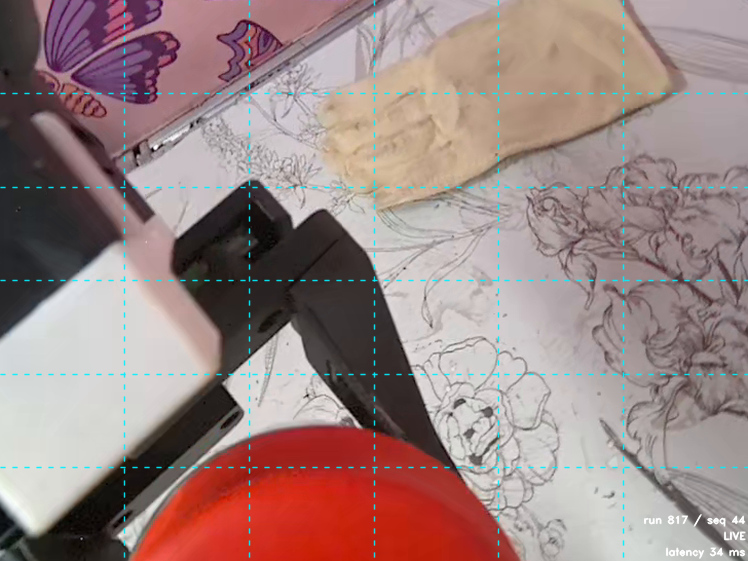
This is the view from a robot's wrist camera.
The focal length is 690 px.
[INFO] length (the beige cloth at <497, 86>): 250 millimeters
